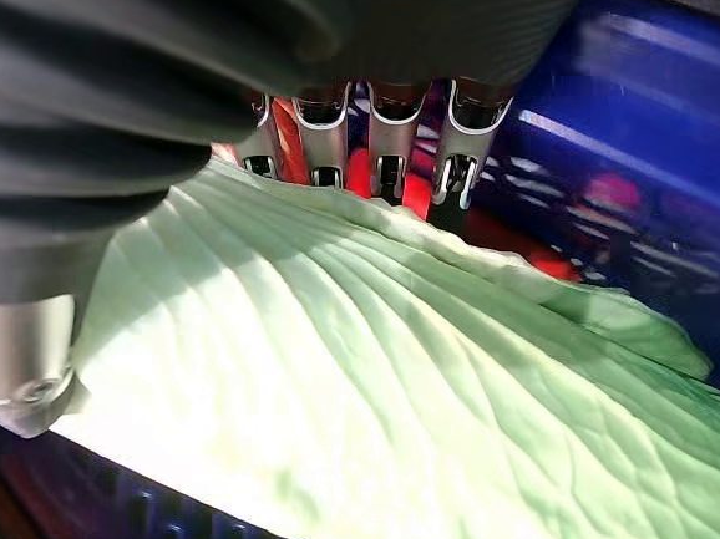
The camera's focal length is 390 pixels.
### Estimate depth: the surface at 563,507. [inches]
Depth: 2.6 in.

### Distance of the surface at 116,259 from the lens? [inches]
About 3.4 in from the camera.

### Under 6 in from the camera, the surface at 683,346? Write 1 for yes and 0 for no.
1

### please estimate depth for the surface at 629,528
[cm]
It's about 6.6 cm away.

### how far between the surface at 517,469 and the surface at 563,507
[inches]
Around 0.4 in.

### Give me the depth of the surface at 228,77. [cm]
Looks like 5.3 cm.

